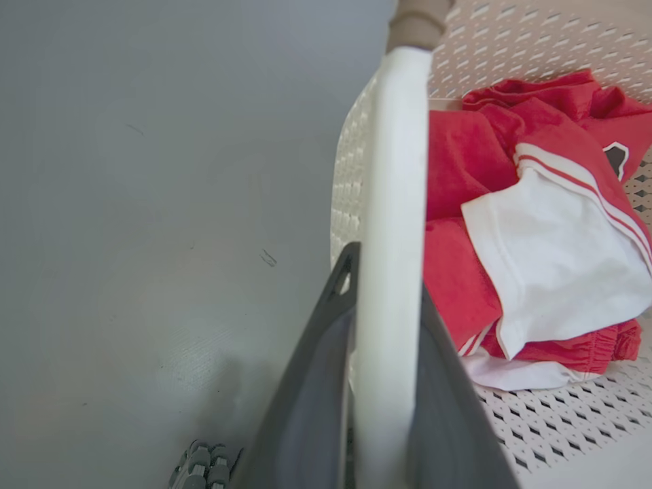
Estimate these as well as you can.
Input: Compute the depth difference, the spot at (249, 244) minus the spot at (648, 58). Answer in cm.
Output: 20.8
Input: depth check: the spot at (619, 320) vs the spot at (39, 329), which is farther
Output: spot at (39, 329)
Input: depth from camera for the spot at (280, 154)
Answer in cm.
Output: 36.0
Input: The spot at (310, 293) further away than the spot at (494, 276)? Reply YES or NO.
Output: YES
